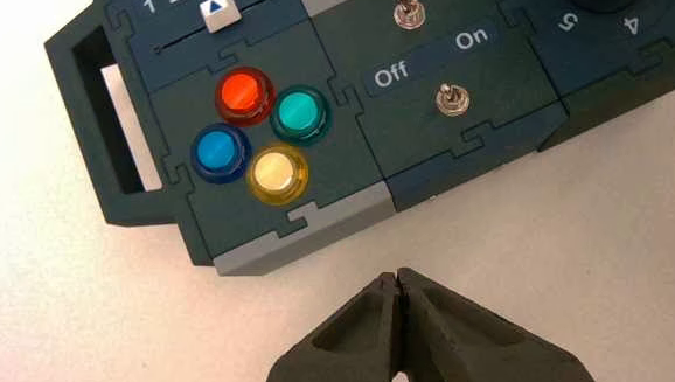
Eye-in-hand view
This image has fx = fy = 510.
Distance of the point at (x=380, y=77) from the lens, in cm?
26.8 cm.
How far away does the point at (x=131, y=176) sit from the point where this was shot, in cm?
29.3 cm.
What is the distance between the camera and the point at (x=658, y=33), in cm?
24.9 cm.
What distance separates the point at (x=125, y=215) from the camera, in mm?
275 mm.
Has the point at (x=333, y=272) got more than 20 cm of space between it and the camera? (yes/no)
Yes.
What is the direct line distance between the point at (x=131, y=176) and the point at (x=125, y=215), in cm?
2.8 cm.
